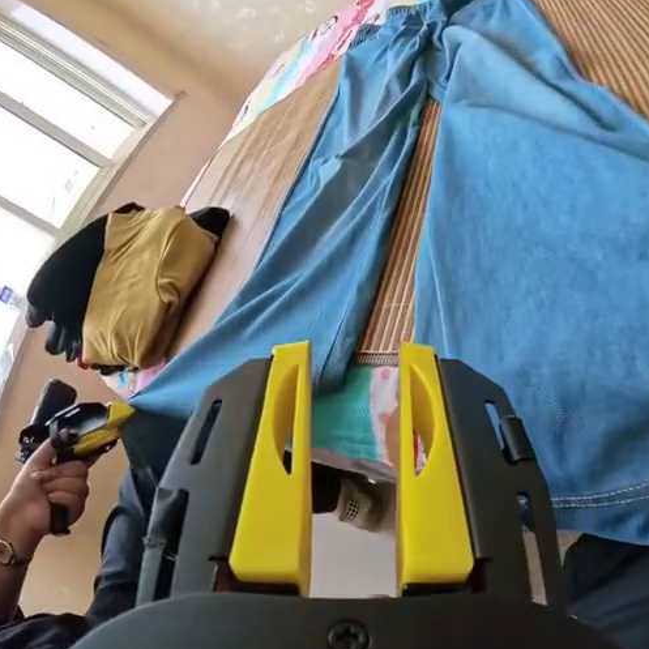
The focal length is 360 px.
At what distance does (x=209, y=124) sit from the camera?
1.799 metres

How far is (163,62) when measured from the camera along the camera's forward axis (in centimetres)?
164.5

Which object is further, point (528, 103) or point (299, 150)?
point (299, 150)

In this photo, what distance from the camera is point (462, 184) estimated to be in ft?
0.941

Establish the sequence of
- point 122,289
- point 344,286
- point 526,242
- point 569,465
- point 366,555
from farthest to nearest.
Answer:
point 366,555
point 122,289
point 344,286
point 526,242
point 569,465

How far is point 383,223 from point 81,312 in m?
0.721

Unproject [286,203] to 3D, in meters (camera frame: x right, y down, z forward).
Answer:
(-0.059, -0.187, 0.550)

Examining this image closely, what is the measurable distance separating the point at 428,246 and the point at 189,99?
203.7 centimetres

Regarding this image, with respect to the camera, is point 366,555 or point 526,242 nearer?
point 526,242

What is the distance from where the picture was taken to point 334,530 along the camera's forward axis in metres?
0.984

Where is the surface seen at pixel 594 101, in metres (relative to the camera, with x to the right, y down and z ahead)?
(0.224, -0.197, 0.227)

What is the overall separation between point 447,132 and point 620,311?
0.264 meters

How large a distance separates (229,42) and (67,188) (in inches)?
43.74

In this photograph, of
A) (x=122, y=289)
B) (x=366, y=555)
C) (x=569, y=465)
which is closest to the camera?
(x=569, y=465)

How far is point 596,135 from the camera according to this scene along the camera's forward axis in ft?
0.686

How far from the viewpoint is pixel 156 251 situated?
2.129 feet

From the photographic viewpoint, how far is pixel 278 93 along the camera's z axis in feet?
3.746

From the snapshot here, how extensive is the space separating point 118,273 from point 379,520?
0.892 m

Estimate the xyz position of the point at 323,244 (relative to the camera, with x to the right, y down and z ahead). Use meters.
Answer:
(-0.002, -0.088, 0.401)

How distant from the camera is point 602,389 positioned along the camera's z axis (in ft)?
0.489

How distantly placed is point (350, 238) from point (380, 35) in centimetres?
64.9

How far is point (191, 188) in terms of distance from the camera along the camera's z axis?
125.6 centimetres

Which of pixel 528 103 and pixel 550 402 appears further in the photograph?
pixel 528 103
